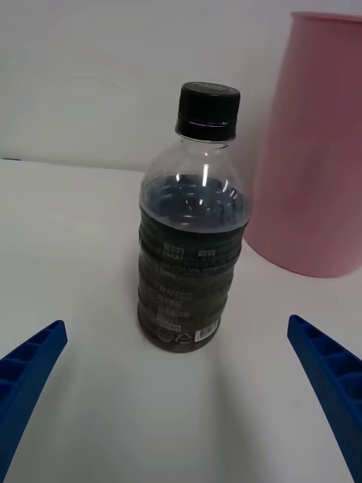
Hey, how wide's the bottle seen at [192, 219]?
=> 0.06 m
